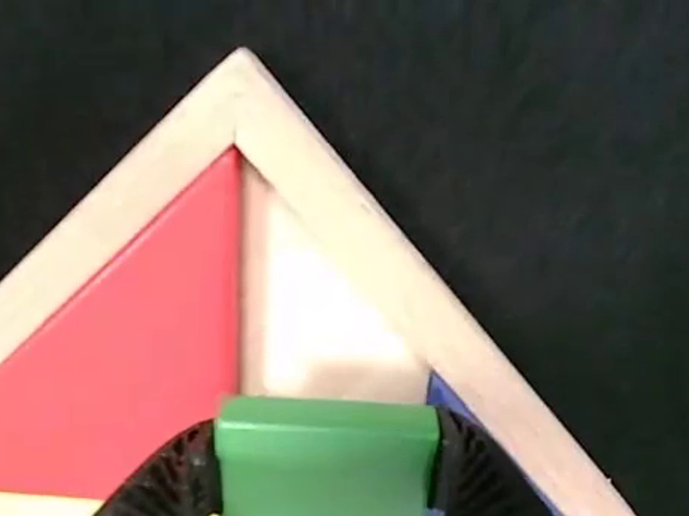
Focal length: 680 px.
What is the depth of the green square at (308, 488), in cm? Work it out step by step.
Actual span ≈ 3.7 cm
Endpoints: (222, 485), (426, 494)
Apparent span = √((426 − 222)² + (494 − 485)²) = 204 px
Depth = focal length × actual span / apparent span = 680 × 3.7 / 204 = 12.3 cm
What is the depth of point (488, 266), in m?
0.126
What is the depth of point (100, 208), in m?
0.119
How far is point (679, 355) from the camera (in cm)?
13.3
